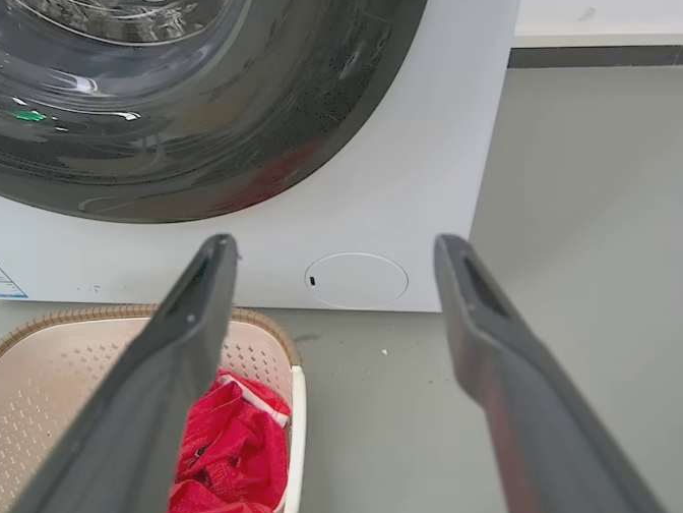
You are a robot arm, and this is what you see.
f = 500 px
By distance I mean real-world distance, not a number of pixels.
Distance from the spot at (63, 106) to the spot at (136, 429)?
Around 40.9 centimetres
What depth would a depth sensor at the camera report for the spot at (63, 106)?
Around 39.8 centimetres
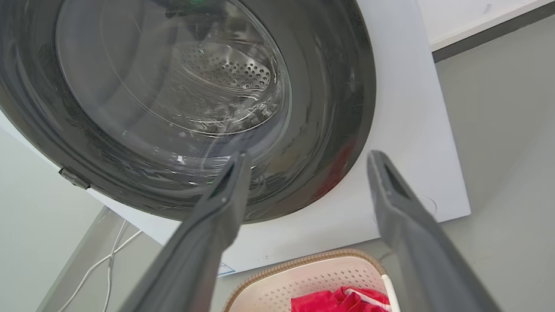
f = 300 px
Distance from the spot at (320, 122) to the spot at (356, 88)?
Around 7.6 centimetres
What depth would a depth sensor at the camera report for the spot at (250, 118)?
Around 48.6 centimetres
